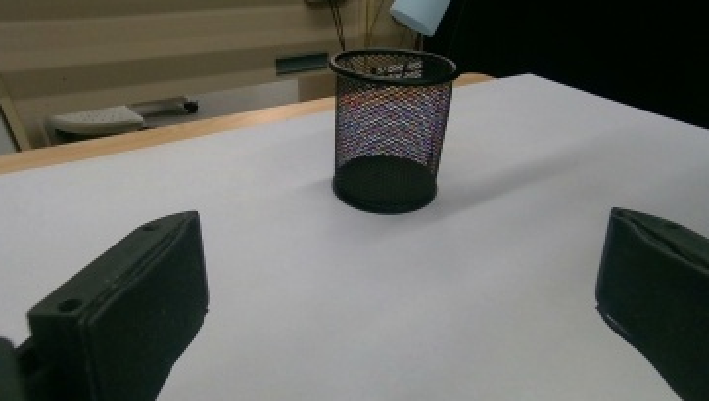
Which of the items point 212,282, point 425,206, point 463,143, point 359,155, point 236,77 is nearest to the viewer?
point 212,282

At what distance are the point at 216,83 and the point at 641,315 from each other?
1507mm

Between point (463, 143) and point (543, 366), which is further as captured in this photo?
point (463, 143)

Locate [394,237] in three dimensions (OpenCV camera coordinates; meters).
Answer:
(0.027, 0.025, 0.286)

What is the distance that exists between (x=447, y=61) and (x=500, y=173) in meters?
0.117

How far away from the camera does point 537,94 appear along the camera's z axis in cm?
55.4

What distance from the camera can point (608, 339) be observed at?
0.705 ft

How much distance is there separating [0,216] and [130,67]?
1135mm

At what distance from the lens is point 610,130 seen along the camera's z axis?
45.9cm

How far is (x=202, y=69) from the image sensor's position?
1383mm

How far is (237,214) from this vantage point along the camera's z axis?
30.6 centimetres

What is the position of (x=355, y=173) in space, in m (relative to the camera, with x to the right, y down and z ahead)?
(0.001, -0.020, 0.308)

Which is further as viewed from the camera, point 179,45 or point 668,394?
point 179,45

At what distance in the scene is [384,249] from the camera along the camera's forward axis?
275mm

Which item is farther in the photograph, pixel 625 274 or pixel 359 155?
pixel 359 155

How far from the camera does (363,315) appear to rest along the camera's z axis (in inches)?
8.93

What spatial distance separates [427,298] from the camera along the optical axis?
0.238 meters

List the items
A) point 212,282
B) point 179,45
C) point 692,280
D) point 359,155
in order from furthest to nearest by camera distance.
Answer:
point 179,45 > point 359,155 > point 212,282 > point 692,280

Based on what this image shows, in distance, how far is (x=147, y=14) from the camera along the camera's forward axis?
1221 mm

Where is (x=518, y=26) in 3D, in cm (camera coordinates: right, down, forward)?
(45.7, -48.7, 118.1)

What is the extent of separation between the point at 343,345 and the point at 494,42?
1273 millimetres

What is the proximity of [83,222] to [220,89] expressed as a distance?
4.096 ft

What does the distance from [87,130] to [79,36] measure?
0.623 metres
